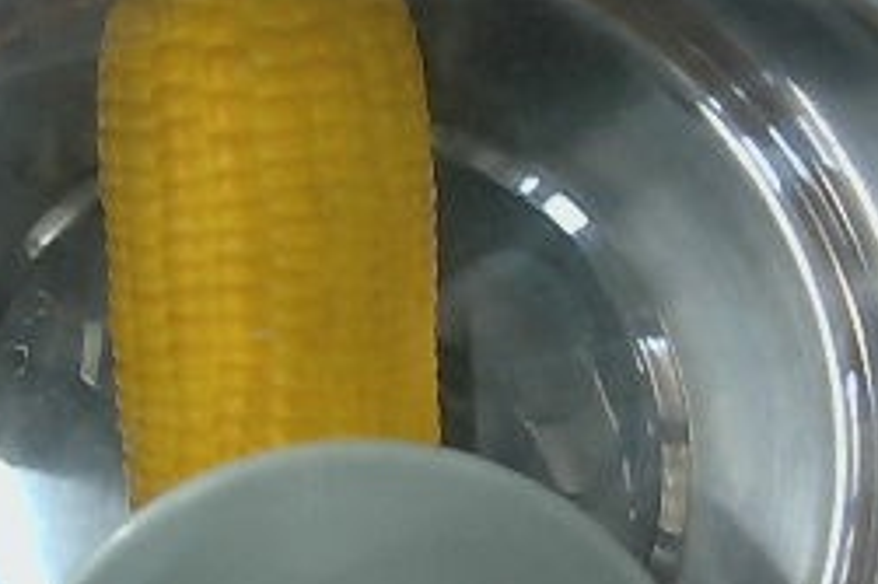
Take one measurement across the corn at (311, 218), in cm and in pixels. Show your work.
Real size ≈ 5.0 cm
Opposite edges: (105, 229), (433, 213)
Size in the image = √((433 − 105)² + (229 − 213)²) = 328 px
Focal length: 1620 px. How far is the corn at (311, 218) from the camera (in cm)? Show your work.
Depth = focal length × real size ÷ size in the image = 1620 × 5.0 ÷ 328 = 24.7 cm
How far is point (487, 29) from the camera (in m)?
0.262
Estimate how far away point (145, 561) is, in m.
0.154
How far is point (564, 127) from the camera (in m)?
0.280
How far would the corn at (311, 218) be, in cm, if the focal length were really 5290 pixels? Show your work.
Depth = focal length × real size ÷ size in the image = 5290 × 5.0 ÷ 328 = 80.6 cm
